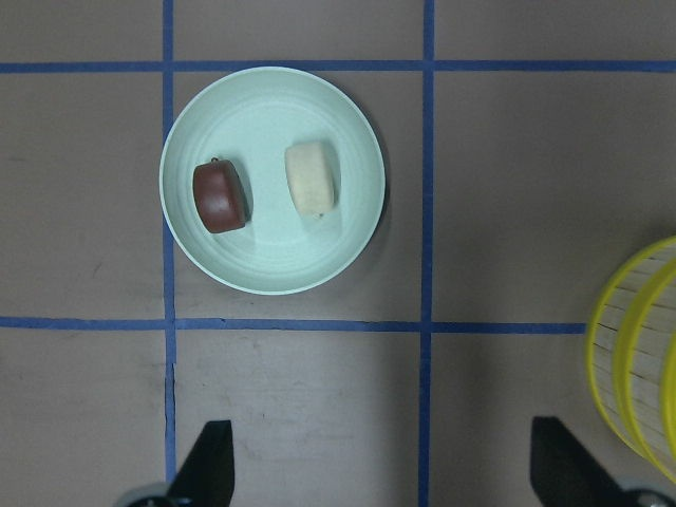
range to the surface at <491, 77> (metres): 0.445
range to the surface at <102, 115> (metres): 0.457
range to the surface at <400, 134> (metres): 0.450
